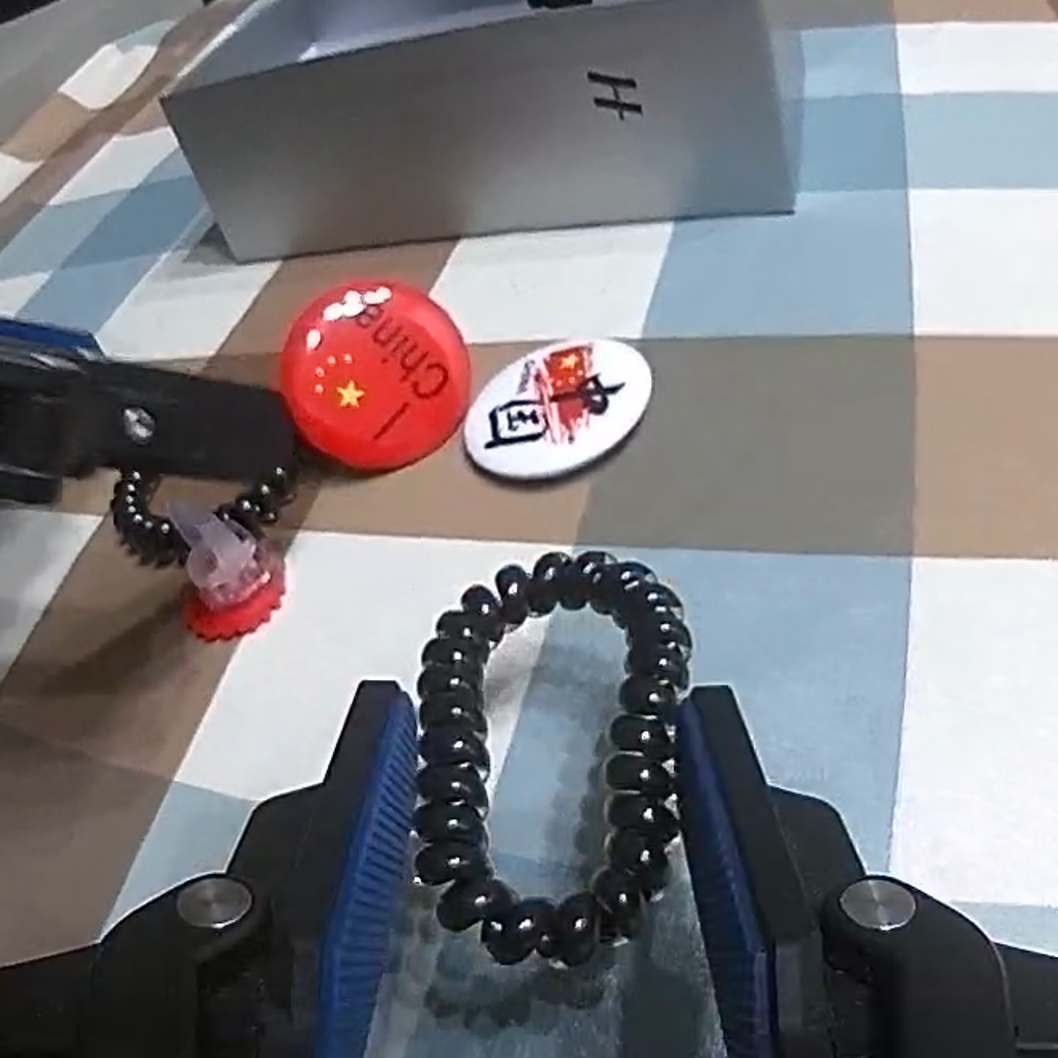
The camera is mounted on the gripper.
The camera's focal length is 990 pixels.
camera-to-red round badge located at (x=376, y=362) distance	21.5 centimetres
camera-to-white round badge located at (x=564, y=405) distance	20.7 centimetres
camera-to-grey box located at (x=376, y=101) distance	25.5 centimetres
the white round badge located at (x=564, y=405) aperture needed	4.3 centimetres
